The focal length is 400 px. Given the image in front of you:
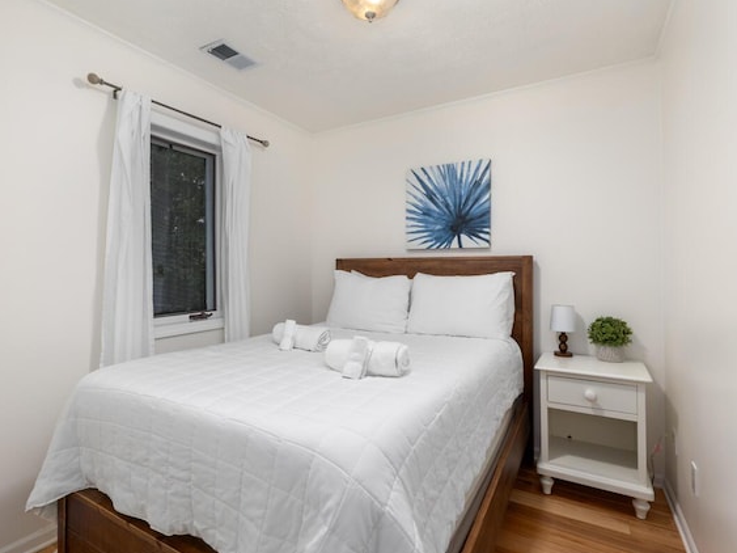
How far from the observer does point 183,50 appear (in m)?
2.20

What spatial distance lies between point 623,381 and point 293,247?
245cm

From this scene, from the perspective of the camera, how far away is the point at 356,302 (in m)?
2.81

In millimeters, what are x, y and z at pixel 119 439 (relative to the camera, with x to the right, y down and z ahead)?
(-843, 551, 1308)

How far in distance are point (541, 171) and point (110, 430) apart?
271 centimetres

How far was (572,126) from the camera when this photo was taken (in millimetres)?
2576

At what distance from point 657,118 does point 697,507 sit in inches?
78.4

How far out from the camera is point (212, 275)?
8.84ft

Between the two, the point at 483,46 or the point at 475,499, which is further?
the point at 483,46

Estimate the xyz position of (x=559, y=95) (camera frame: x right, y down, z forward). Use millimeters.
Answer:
(1223, -1166, 2614)

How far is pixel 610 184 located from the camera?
2.47 meters

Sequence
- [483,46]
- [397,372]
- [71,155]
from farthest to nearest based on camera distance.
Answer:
[483,46] > [71,155] > [397,372]

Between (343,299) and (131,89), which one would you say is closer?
(131,89)

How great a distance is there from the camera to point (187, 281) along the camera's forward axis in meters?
2.55

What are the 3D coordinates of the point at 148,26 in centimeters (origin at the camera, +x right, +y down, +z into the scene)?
(-113, -128, 198)

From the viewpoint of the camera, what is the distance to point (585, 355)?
2.51 meters

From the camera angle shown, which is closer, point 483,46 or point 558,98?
point 483,46

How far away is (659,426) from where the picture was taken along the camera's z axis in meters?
2.35

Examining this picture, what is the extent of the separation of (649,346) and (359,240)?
2.08 meters

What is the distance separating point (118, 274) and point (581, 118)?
2.84 m

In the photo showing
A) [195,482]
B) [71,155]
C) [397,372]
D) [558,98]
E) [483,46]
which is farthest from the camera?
[558,98]

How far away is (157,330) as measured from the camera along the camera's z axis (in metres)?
2.28

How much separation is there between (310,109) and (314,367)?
2161mm
